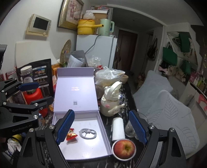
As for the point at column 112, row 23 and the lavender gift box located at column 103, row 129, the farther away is the point at column 112, row 23.
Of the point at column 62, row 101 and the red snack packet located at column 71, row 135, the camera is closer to the red snack packet located at column 71, row 135.
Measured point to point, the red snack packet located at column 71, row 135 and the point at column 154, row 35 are 264.2 centimeters apart.
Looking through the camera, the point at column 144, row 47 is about 245.1 centimeters away.
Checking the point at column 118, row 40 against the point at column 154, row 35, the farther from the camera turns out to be the point at column 118, row 40.
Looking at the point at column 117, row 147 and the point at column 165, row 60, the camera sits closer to the point at column 117, row 147.
